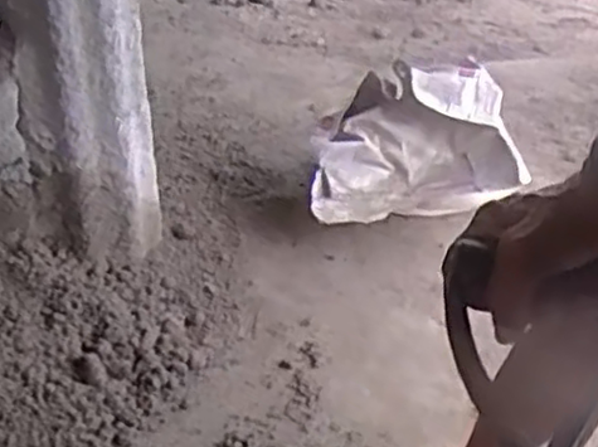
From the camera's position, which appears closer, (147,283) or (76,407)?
(76,407)

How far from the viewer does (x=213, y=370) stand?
127.2 centimetres

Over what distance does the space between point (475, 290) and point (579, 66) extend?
6.695 ft

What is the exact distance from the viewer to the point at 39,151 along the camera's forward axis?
1.296m

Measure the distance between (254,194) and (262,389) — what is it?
58.1 centimetres

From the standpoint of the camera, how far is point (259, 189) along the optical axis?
175.2cm

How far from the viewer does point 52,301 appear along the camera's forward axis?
1.258m

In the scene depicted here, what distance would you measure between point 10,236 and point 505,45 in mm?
1627

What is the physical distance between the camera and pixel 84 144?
1.303m

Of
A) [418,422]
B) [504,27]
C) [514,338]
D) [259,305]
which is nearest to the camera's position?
[514,338]

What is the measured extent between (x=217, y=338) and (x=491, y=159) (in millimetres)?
593

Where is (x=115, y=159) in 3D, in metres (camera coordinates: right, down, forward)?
(-0.295, -0.103, 1.340)

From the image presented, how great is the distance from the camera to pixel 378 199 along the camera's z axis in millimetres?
1531

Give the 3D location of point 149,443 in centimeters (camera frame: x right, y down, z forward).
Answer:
(-20.6, 30.4, 112.8)

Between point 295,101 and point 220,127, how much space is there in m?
0.220

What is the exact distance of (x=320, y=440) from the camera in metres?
1.158

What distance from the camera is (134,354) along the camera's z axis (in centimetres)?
124.3

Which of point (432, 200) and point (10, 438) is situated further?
point (432, 200)

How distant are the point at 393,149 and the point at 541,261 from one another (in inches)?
40.84

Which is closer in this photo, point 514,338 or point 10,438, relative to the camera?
point 514,338

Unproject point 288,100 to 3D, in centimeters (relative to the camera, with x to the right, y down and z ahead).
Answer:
(-2.6, -30.8, 212.4)

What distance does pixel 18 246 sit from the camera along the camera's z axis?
130.9cm

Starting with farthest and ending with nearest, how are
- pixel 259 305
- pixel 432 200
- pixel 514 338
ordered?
pixel 432 200
pixel 259 305
pixel 514 338
